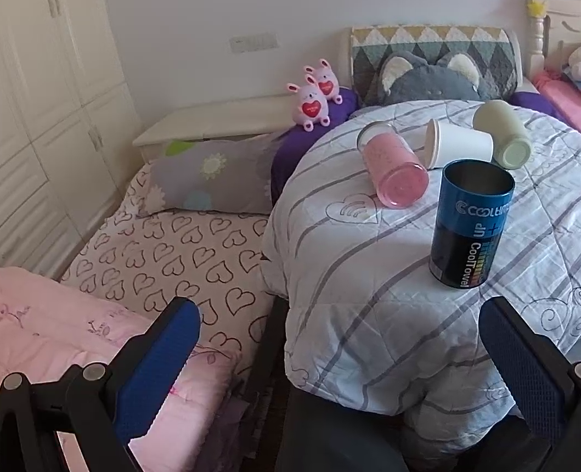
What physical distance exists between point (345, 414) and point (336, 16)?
146.1 cm

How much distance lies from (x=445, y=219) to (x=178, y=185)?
1.18m

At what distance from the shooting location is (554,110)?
804 mm

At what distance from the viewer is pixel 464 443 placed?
34.2cm

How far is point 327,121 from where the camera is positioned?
972mm

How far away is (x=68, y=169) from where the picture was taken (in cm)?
152.8

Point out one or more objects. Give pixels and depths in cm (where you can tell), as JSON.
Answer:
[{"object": "pink quilt", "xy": [16, 356]}, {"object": "pale green cup", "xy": [501, 134], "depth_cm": 39.6}, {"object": "white paper cup", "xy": [458, 142], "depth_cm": 40.7}, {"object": "blue Cooltime can", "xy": [469, 226], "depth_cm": 24.6}, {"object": "pink cup", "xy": [391, 166], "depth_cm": 37.4}, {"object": "striped quilt", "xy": [553, 226], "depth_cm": 31.1}]

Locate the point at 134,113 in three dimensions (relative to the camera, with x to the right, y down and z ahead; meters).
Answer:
(-1.038, -0.752, 1.929)

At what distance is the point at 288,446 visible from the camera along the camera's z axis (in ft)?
1.28

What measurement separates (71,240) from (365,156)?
1776 mm

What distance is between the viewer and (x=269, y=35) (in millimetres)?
1397

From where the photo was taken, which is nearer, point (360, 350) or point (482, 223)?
point (482, 223)

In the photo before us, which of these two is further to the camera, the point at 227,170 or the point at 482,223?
the point at 227,170

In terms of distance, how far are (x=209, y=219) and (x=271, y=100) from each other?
729 millimetres

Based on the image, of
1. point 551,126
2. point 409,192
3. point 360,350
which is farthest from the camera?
point 551,126

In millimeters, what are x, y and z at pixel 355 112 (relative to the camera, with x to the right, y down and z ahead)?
(221, -429, 1112)

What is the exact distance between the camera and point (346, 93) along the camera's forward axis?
1.17 metres

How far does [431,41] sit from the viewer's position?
1054 mm
